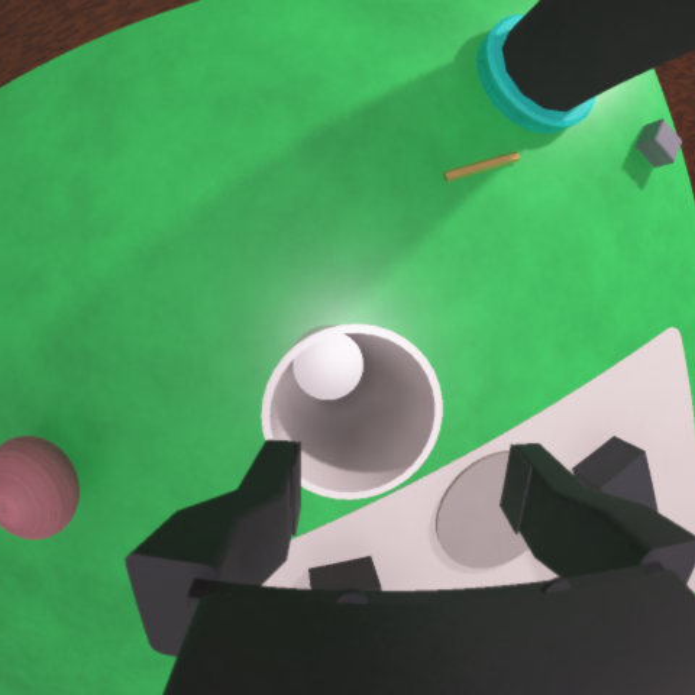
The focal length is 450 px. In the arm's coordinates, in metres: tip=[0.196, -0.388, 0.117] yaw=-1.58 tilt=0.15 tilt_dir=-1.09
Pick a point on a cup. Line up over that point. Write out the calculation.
Cup: at (354, 409)
Spot straight below the gripper: (343, 376)
Gap right in the image ≈ 0.003 m
Gap up in the image ≈ -0.013 m
Image right, in the arm's axes = (cos(yaw), sin(yaw)) = (cos(-1.58), sin(-1.58)) = (-0.009, -1.000)
Image up, in the arm's axes = (-sin(yaw), cos(yaw)) = (1.000, -0.009)
Move = gap right × image right + gap up × image up = 0.003 × (-0.009, -1.000) + (-0.013) × (1.000, -0.009) = (-0.013, -0.003) m
Goal = tip + move = (0.196, -0.388) + (-0.013, -0.003) = (0.183, -0.391) m
Length of the move = √((-0.013)² + (-0.003)²) = 0.013 m
Lined up to begin with (within 0.02 m)? 0.013 < 0.02, so yes
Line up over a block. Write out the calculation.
Block: at (618, 472)
Spot straight below the gripper: (343, 376)
Gap right in the image ≈ 0.196 m
Gap up in the image ≈ -0.063 m
Image right, in the arm's axes = (cos(yaw), sin(yaw)) = (cos(-1.58), sin(-1.58)) = (-0.009, -1.000)
Image up, in the arm's axes = (-sin(yaw), cos(yaw)) = (1.000, -0.009)
Move = gap right × image right + gap up × image up = 0.196 × (-0.009, -1.000) + (-0.063) × (1.000, -0.009) = (-0.065, -0.195) m
Goal = tip + move = (0.196, -0.388) + (-0.065, -0.195) = (0.131, -0.583) m
Length of the move = √((-0.065)² + (-0.195)²) = 0.206 m
Lined up to begin with (within 0.02 m)? 0.206 ≥ 0.02, so no
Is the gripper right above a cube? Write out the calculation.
Cube: at (659, 144)
Spot straight below the gripper: (343, 376)
Gap right in the image ≈ 0.230 m
Gap up in the image ≈ 0.181 m
Image right, in the arm's axes = (cos(yaw), sin(yaw)) = (cos(-1.58), sin(-1.58)) = (-0.009, -1.000)
Image up, in the arm's axes = (-sin(yaw), cos(yaw)) = (1.000, -0.009)
Move = gap right × image right + gap up × image up = 0.230 × (-0.009, -1.000) + 0.181 × (1.000, -0.009) = (0.179, -0.232) m
Goal = tip + move = (0.196, -0.388) + (0.179, -0.232) = (0.375, -0.620) m
Length of the move = √(0.179² + (-0.232)²) = 0.293 m
Lined up (within 0.02 m)? 0.293 ≥ 0.02, so no
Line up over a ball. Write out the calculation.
Ball: at (31, 487)
Spot straight below the gripper: (343, 376)
Gap right in the image ≈ -0.184 m
Gap up in the image ≈ -0.057 m
Image right, in the arm's axes = (cos(yaw), sin(yaw)) = (cos(-1.58), sin(-1.58)) = (-0.009, -1.000)
Image up, in the arm's axes = (-sin(yaw), cos(yaw)) = (1.000, -0.009)
Move = gap right × image right + gap up × image up = -0.184 × (-0.009, -1.000) + (-0.057) × (1.000, -0.009) = (-0.055, 0.185) m
Goal = tip + move = (0.196, -0.388) + (-0.055, 0.185) = (0.141, -0.203) m
Length of the move = √((-0.055)² + 0.185²) = 0.193 m
Lined up to begin with (within 0.02 m)? 0.193 ≥ 0.02, so no
